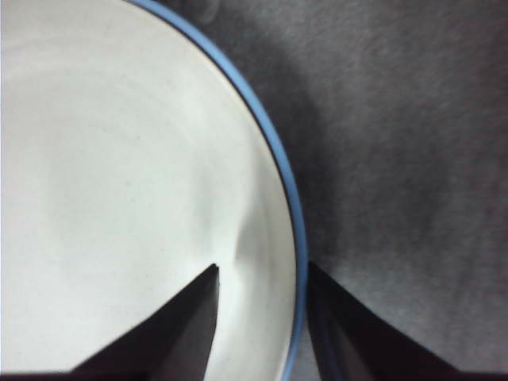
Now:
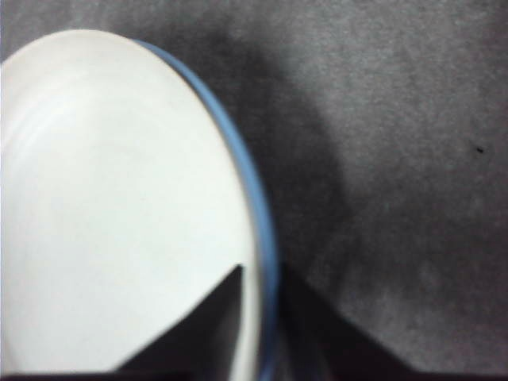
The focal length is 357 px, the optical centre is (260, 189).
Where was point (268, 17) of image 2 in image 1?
out of view
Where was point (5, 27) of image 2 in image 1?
out of view
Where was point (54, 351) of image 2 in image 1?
out of view
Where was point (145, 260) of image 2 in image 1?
out of view
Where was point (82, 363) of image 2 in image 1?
out of view
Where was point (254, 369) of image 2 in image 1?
out of view
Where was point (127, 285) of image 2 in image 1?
out of view
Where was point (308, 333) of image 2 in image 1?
on the gripper
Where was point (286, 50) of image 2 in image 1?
out of view
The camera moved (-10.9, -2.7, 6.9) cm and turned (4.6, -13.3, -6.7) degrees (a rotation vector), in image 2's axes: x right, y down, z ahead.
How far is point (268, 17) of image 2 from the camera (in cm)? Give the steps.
Match in image 1: out of view, so can't triangulate
Estimated depth ≈ 16.0 cm
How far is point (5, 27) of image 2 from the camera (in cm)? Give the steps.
Match in image 1: out of view, so can't triangulate
Estimated depth ≈ 26.7 cm
